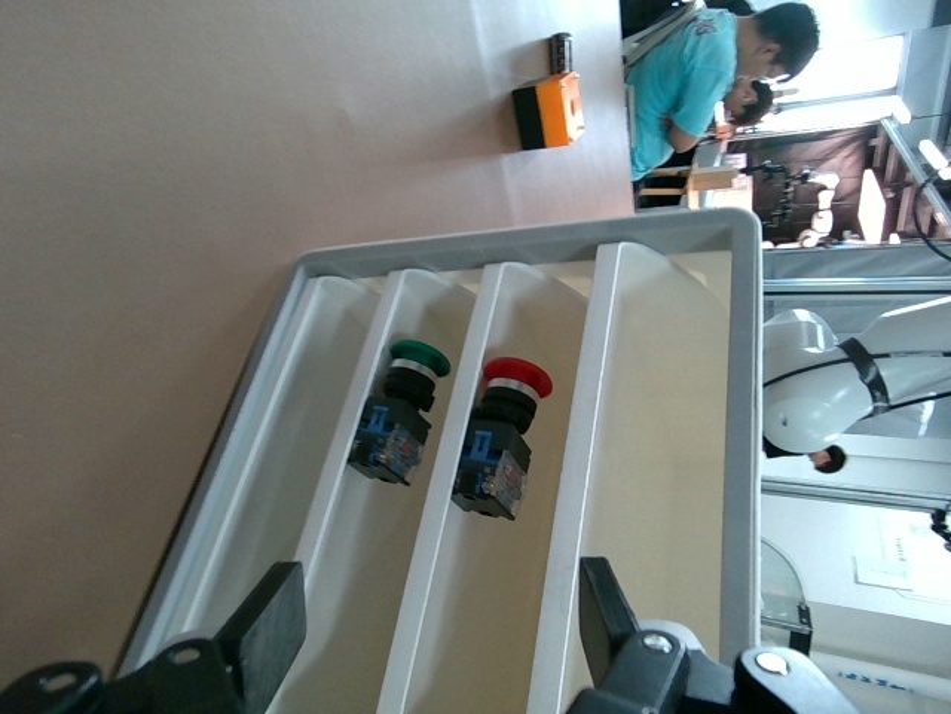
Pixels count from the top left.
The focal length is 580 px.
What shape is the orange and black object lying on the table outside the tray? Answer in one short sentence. It is a boxy block shape.
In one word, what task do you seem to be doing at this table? Sorting
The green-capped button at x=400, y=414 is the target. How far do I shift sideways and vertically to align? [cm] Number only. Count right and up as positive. [-3.3, +2.1]
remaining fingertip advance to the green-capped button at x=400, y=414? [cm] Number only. 15.2
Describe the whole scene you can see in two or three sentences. A grey-rimmed tray with long divided compartments sits on a brown table, holding a green-capped and a red-capped push button, with my black gripper fingers at the bottom of the view. An orange and black box and a small dark cylinder are on the table outside the tray. The view is turned sideways, and in the background there are people, a white robot arm and other equipment in a bright room.
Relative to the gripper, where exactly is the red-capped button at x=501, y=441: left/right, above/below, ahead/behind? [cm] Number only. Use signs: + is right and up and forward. [+2.1, +1.4, +11.9]
